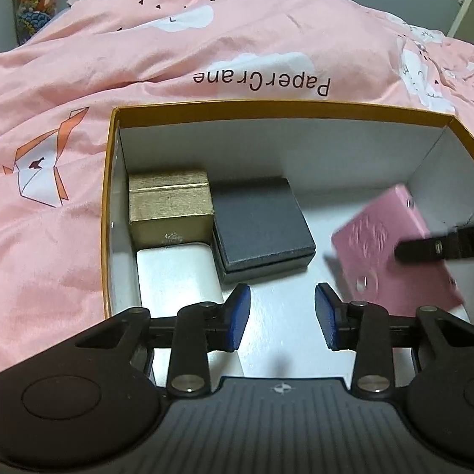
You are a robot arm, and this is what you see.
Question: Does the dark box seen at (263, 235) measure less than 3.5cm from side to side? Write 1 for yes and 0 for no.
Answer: 0

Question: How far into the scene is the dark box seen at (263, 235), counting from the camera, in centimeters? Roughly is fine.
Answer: 24cm

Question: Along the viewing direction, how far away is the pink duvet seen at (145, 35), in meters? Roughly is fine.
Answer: 0.34m

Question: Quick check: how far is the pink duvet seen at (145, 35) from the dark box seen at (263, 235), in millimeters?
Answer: 322mm

